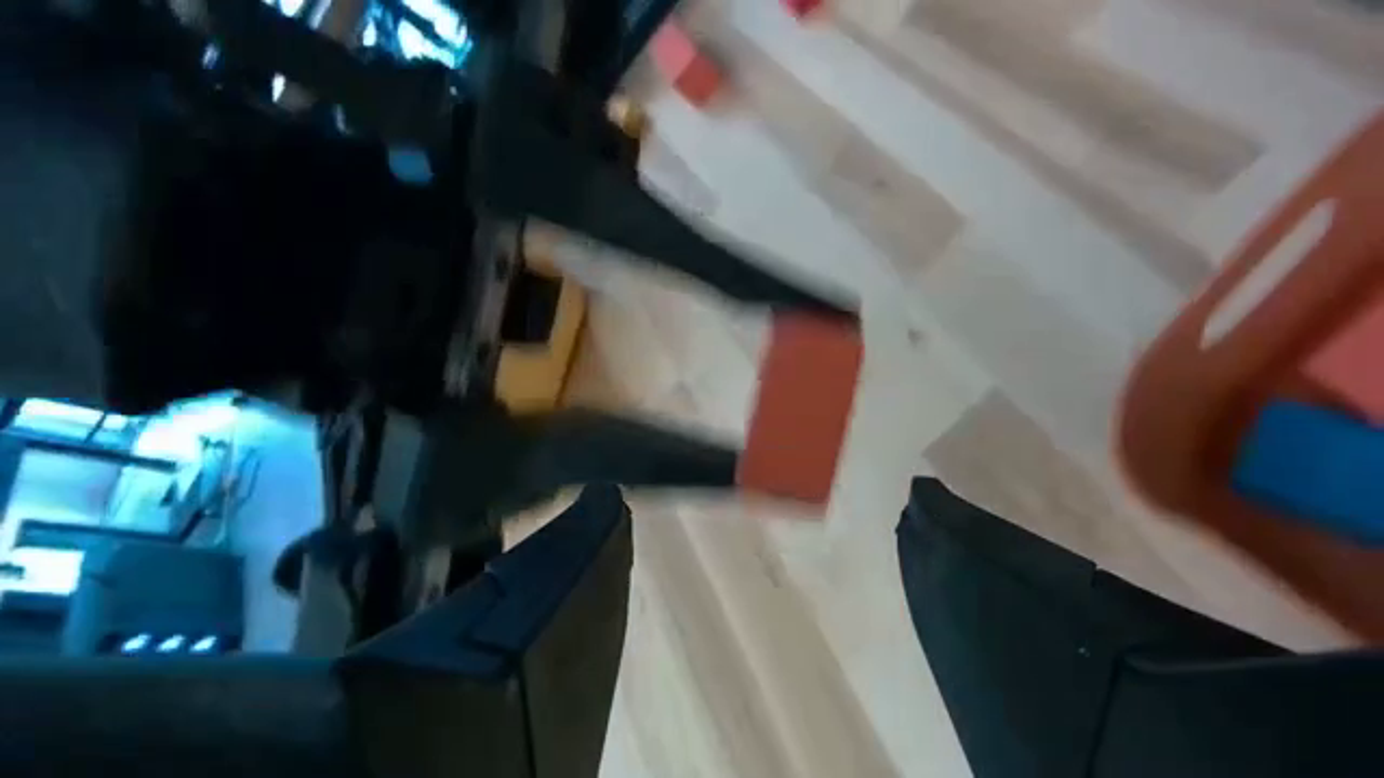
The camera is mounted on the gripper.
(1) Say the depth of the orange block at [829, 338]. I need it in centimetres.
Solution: 13.4 cm
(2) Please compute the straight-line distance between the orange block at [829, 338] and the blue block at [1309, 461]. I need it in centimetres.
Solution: 17.0 cm
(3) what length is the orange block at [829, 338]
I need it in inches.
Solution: 1.4 in
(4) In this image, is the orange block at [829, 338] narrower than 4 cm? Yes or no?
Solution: Yes
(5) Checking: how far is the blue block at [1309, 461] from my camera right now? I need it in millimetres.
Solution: 202 mm
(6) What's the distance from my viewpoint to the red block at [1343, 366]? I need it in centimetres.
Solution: 20.3 cm
